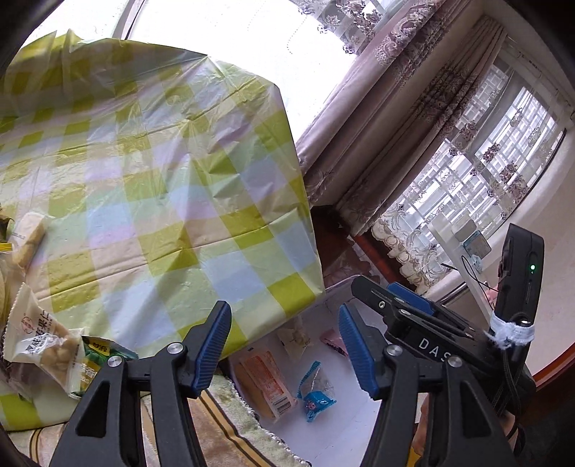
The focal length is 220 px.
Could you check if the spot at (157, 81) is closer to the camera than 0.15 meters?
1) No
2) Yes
1
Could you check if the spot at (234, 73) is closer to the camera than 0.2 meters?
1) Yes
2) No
2
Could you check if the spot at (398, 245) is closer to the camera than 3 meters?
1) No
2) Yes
2
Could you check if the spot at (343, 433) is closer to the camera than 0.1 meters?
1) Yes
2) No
2
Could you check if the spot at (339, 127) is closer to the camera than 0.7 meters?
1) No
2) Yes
1
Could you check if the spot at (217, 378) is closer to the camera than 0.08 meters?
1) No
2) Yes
1
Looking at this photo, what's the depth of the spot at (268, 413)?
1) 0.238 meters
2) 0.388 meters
1
